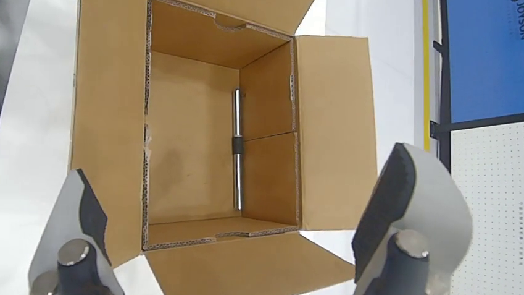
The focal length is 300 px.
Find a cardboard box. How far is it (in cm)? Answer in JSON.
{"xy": [164, 54], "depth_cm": 51.6}
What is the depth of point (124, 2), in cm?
29.2
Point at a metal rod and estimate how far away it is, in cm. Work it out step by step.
Location: (235, 95)
Endpoints: (237, 88), (237, 209)
Size in the image = 209 - 88 = 121 px
True size ≈ 23.0 cm
Distance = focal length * true size / size in the image = 300 * 23.0 / 121 = 57.0 cm
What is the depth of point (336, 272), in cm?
33.7
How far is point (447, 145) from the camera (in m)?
2.21
